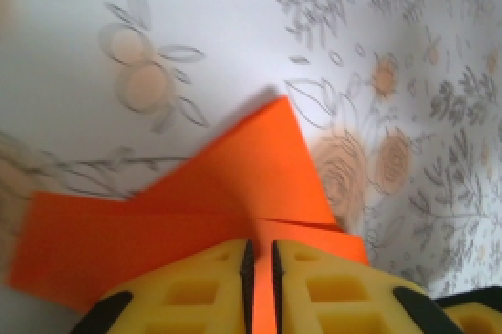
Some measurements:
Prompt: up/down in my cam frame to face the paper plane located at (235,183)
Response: up

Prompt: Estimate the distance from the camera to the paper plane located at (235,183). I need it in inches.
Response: 3

